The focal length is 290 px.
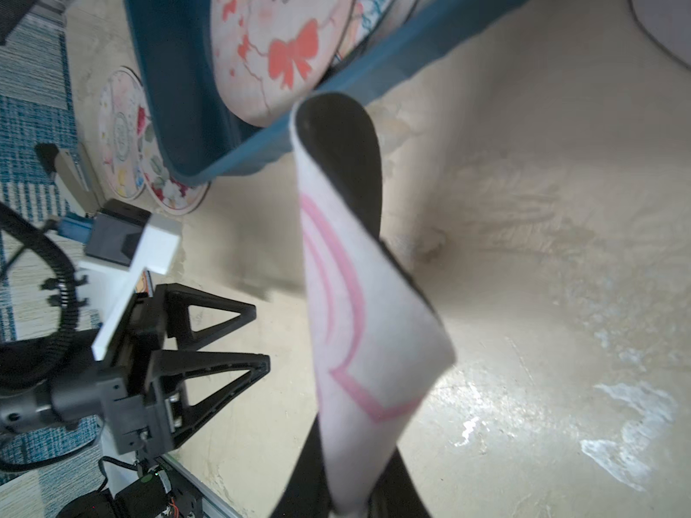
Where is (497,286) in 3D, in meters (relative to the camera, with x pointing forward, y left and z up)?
(0.195, -0.103, -0.017)

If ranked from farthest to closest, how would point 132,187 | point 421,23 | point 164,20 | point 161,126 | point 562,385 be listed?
point 132,187 → point 164,20 → point 161,126 → point 562,385 → point 421,23

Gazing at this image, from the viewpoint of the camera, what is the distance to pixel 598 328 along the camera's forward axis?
16.9 cm

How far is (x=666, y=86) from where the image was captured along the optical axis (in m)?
0.142

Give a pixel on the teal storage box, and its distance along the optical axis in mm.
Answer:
(174, 113), 272 mm

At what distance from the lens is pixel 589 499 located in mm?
182

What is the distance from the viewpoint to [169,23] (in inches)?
11.27

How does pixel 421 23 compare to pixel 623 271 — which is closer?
pixel 421 23

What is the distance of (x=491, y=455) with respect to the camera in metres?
0.211

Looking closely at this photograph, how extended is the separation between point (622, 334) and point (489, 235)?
88mm

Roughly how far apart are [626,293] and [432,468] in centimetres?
18.3

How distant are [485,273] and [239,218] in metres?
0.257

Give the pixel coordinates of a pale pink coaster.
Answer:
[357, 292]

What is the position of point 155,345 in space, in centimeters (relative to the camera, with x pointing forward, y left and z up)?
(22.2, 14.3, -6.1)

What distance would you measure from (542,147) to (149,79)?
1.047 feet

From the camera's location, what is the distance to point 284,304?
30.7 cm

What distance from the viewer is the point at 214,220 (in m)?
0.354

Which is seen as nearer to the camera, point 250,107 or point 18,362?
point 18,362

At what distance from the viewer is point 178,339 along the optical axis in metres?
0.279
